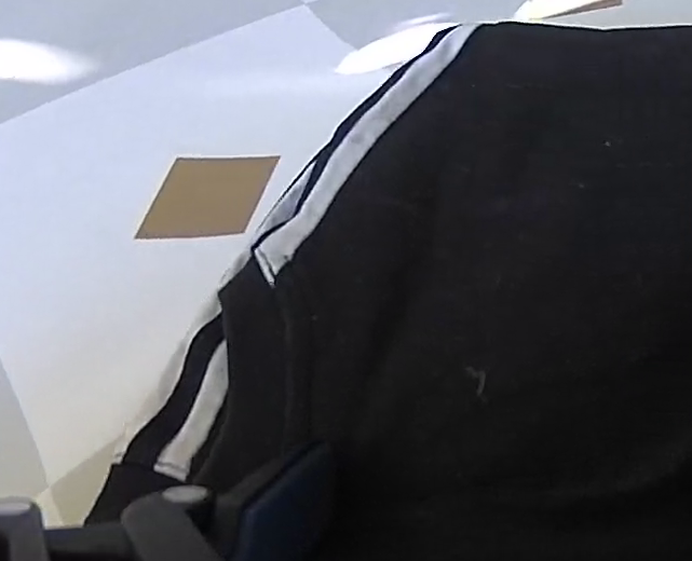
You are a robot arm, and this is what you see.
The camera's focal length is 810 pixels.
Ranking the spot at [176, 316] and the glossy white-and-grey diamond cloth @ [93, 64] by depth, the farther comes out as the glossy white-and-grey diamond cloth @ [93, 64].
In camera coordinates, the black garment @ [666, 260] has a depth of 0.160 m.
In this image, the depth of the spot at [303, 3] is roughly 0.373 m.
The photo places the spot at [456, 287] at a depth of 0.170 m.
The estimated depth of the spot at [647, 503] from the camera is 0.136 m.
Seen from the camera, the spot at [575, 13] lies at a depth of 0.331 m.
